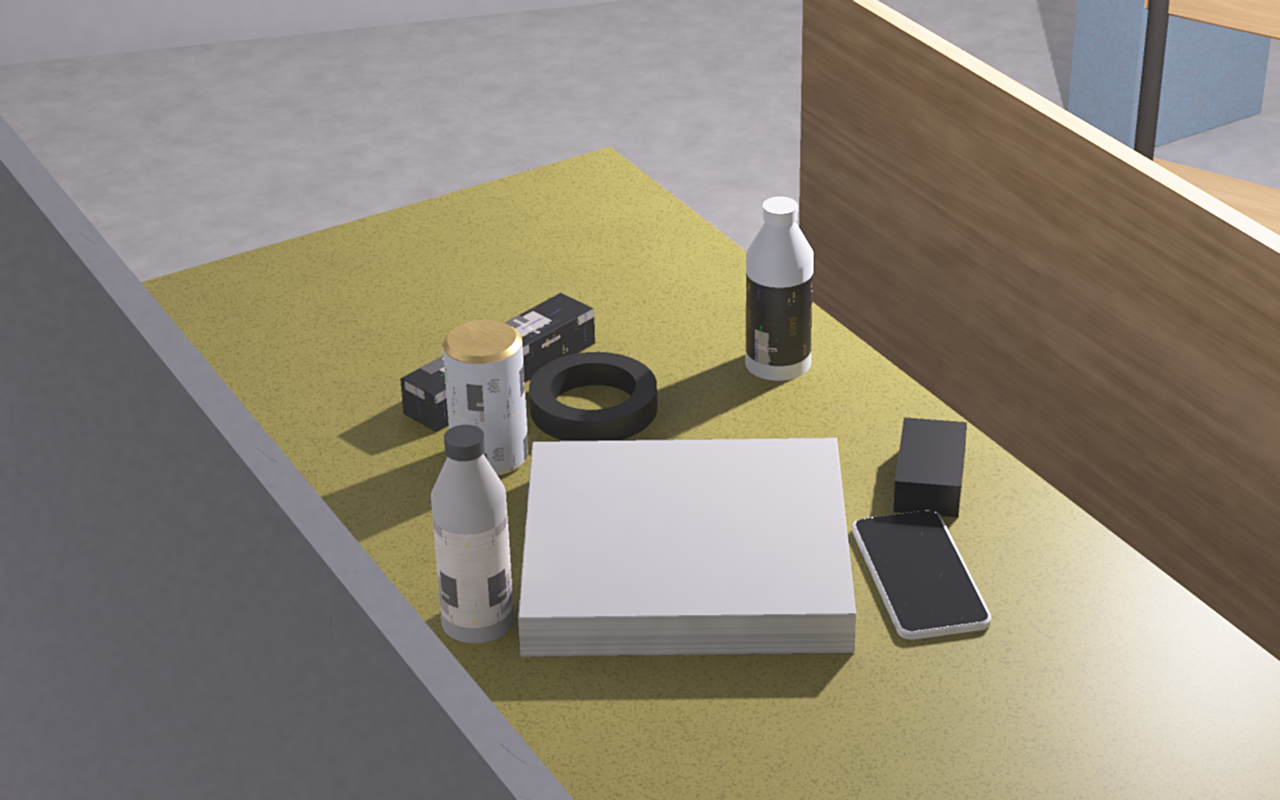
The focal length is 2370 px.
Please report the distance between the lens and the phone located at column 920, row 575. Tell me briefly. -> About 1.88 m from the camera.
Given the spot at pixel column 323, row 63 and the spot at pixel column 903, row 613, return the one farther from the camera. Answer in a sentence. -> The spot at pixel column 323, row 63 is deeper.
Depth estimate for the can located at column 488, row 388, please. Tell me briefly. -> 1.97 m or so.
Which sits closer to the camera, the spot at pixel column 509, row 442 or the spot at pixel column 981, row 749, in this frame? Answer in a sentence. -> The closer one is the spot at pixel column 981, row 749.
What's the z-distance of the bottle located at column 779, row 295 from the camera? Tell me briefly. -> Roughly 2.09 m from the viewpoint.
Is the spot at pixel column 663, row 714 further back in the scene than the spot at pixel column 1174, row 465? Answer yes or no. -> no
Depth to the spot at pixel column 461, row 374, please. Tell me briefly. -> Looks like 1.96 m.
